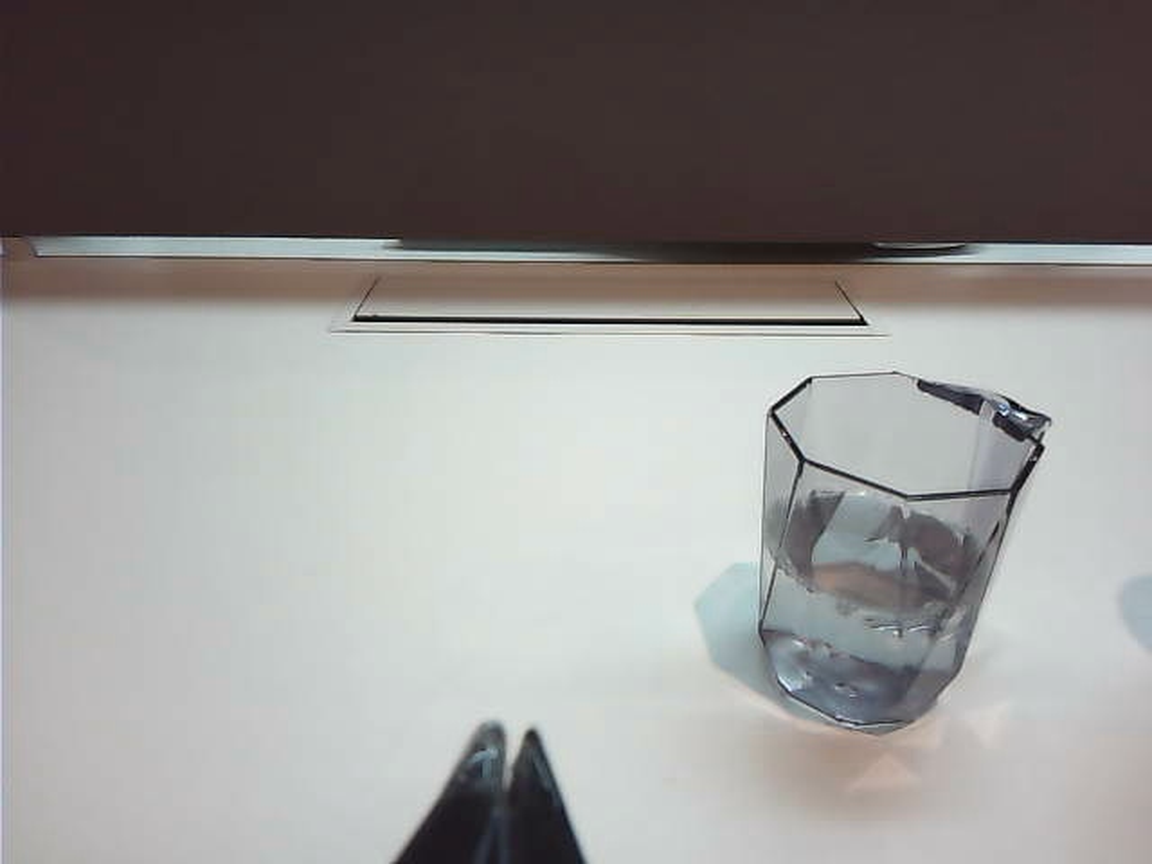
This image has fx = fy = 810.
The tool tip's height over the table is 15.6 cm.
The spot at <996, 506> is 10.0 cm above the table.
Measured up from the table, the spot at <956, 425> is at 9.4 cm.
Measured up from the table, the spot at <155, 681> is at 0.0 cm.
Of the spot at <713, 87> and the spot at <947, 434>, the spot at <713, 87> is higher.
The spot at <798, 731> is 0.0 cm above the table.
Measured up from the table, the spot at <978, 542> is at 8.6 cm.
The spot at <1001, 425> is 10.0 cm above the table.
